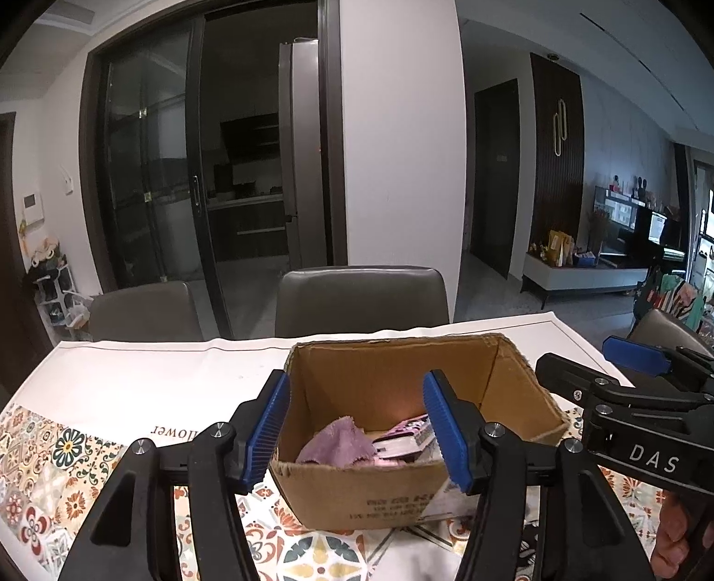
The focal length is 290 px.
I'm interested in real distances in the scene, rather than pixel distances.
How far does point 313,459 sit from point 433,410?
0.590 feet

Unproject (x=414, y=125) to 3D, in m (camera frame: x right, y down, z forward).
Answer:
(0.260, -0.750, 1.119)

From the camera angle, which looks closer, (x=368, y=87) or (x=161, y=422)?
(x=161, y=422)

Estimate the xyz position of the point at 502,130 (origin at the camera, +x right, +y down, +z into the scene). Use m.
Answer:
(1.501, -1.674, 2.342)

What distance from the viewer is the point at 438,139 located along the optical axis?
115.2cm

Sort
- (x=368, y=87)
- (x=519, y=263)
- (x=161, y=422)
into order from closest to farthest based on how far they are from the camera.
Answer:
1. (x=161, y=422)
2. (x=368, y=87)
3. (x=519, y=263)

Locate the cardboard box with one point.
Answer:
(360,497)

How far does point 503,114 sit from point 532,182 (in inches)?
34.69

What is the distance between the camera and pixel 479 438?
2.84 inches

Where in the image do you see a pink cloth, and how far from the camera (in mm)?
(337, 443), 256 mm

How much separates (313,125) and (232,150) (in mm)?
2253

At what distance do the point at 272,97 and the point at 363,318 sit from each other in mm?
3153

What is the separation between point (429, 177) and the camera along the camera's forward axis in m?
1.226

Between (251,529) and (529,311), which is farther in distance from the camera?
(529,311)

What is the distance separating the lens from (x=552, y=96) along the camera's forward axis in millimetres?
1611

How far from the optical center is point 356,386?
0.304m

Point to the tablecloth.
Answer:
(50,473)

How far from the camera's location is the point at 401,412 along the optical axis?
323 mm

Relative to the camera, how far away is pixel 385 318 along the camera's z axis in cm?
59.8

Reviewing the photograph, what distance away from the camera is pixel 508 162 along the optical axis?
7.770 ft
